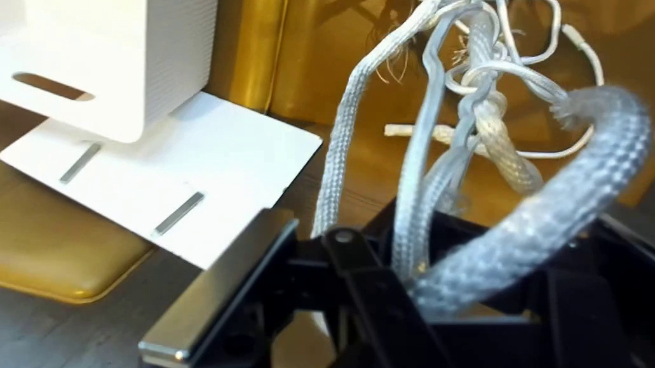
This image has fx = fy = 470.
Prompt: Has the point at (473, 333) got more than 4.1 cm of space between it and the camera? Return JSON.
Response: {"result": true}

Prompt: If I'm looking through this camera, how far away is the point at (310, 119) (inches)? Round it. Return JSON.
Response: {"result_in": 22}

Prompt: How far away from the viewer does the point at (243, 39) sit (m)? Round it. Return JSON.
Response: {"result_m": 0.54}

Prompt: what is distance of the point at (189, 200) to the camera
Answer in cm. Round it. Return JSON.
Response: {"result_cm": 46}

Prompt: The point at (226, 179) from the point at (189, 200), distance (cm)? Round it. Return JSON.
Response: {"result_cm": 4}

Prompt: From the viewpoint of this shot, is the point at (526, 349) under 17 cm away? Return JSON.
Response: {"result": true}

